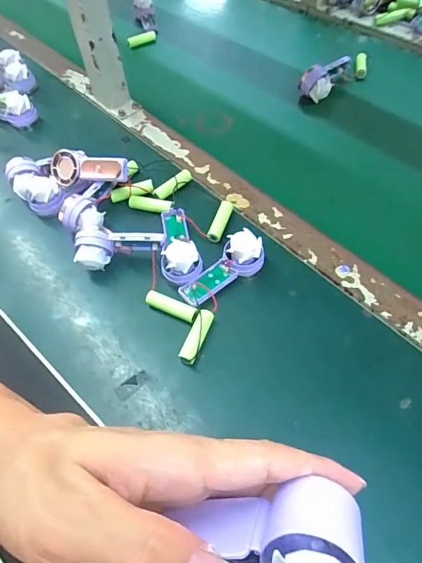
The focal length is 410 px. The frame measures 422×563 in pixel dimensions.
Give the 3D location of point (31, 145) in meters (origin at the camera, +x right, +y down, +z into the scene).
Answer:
(-0.263, -0.199, 0.599)

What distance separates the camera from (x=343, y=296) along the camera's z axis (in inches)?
15.19

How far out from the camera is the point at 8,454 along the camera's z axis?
18.3 centimetres

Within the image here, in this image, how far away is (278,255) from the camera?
0.42m

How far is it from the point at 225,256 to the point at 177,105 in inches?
15.40

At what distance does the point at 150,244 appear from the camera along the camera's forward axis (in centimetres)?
41.2

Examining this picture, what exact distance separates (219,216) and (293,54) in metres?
0.49

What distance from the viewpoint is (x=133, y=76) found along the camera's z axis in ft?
2.40

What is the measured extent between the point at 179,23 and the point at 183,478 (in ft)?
2.79

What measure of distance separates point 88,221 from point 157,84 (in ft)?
1.26

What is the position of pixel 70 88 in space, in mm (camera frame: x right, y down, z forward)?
(-228, -314, 663)

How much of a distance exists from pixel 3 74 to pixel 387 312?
673mm

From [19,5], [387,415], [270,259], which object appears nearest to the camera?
[387,415]

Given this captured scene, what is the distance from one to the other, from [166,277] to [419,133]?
37.1 centimetres

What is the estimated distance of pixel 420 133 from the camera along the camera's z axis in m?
0.51

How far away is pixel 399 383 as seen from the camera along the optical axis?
0.33 metres

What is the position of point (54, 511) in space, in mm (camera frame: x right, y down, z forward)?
(-59, 87, 154)

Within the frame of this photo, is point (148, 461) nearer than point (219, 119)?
Yes

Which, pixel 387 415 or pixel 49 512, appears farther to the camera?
pixel 387 415

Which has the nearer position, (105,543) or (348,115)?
(105,543)

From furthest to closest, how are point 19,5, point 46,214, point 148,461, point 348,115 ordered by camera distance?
1. point 19,5
2. point 348,115
3. point 46,214
4. point 148,461

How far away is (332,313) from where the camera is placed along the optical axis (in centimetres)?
37.7

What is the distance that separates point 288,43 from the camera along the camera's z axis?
821mm
